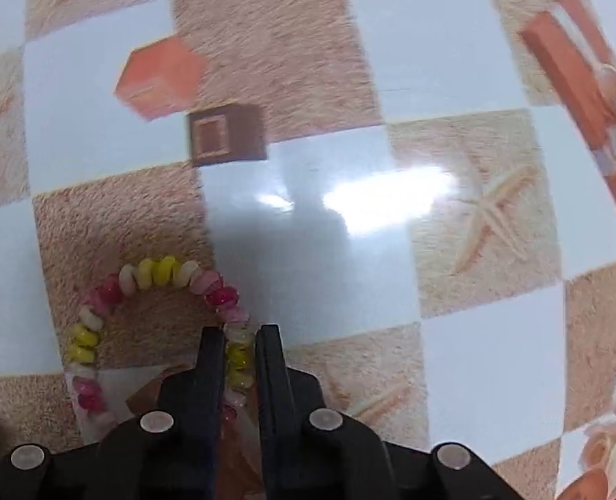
Estimate how far from the lens the spot at pixel 292,317 is.
Answer: Approx. 13.4 centimeters
Depth of the spot at pixel 444,486 from the viewer?
Answer: Approx. 6.1 centimeters
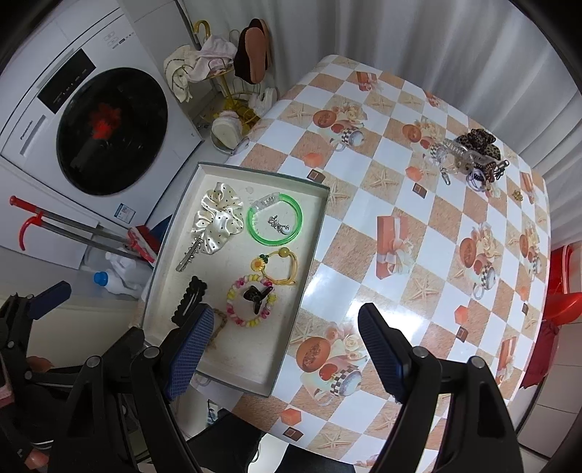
Estimate how far from the lens the spot at pixel 214,413 is.
Answer: Approx. 71.7 centimeters
Depth of the spot at pixel 196,269 from the viewer?
Answer: Approx. 30.9 centimeters
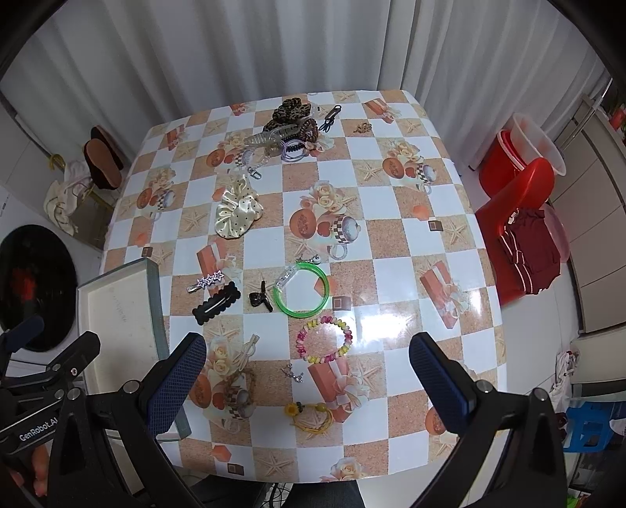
Estimate how far from the lens the spot at pixel 452,227 is.
Answer: Approx. 34.8 centimeters
Depth of the spot at pixel 481,334 from the viewer?
Answer: Approx. 28.7 centimeters
